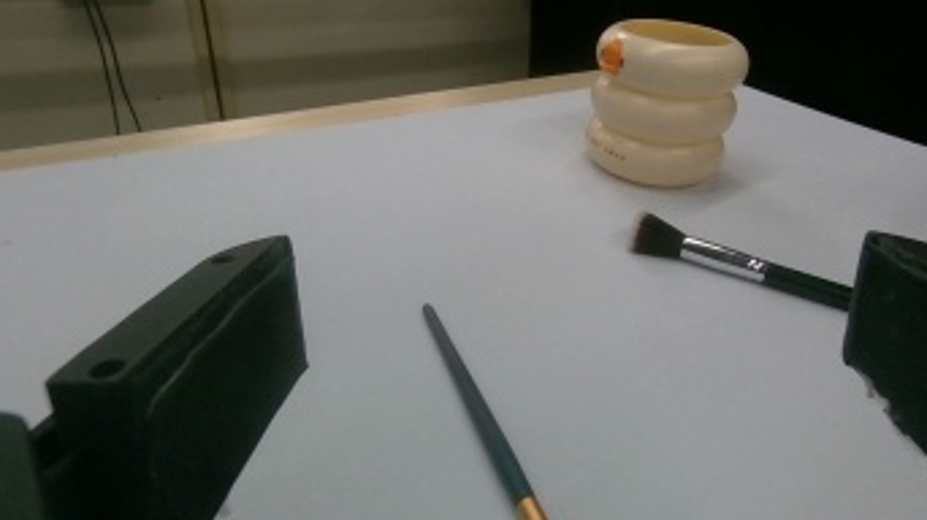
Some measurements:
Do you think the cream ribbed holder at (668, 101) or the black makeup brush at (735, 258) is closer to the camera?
the black makeup brush
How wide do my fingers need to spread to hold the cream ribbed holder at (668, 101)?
9.9 centimetres
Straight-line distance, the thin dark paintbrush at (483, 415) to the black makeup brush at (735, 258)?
17.4 centimetres
